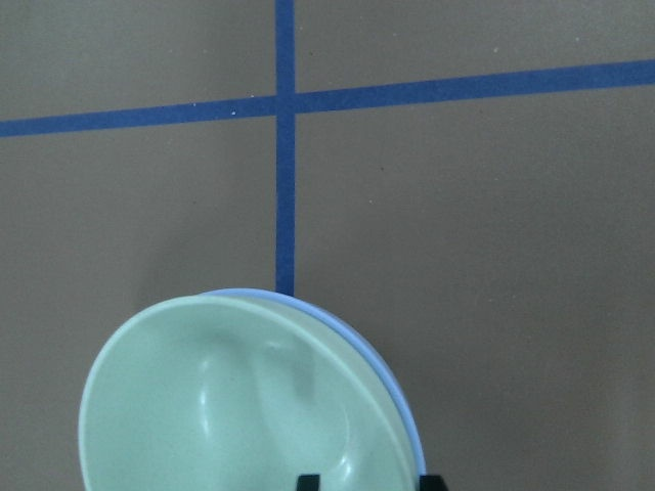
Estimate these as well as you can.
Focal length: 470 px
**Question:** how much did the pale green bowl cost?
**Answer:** can't tell that from a photo.

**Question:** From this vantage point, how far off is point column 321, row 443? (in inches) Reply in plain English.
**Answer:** 8.4 in or so.

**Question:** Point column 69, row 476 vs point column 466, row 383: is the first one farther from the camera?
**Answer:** yep

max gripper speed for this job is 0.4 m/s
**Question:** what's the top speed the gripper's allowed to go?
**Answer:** 0.4 m/s

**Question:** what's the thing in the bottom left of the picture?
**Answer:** it's a pale green bowl sitting in or on top of a blue one.

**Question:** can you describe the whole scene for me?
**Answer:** a pale green bowl is stacked with a blue one on a grey-brown surface. dark blue lines cross on the surface above them, and two dark gripper tips poke in at the bottom edge.

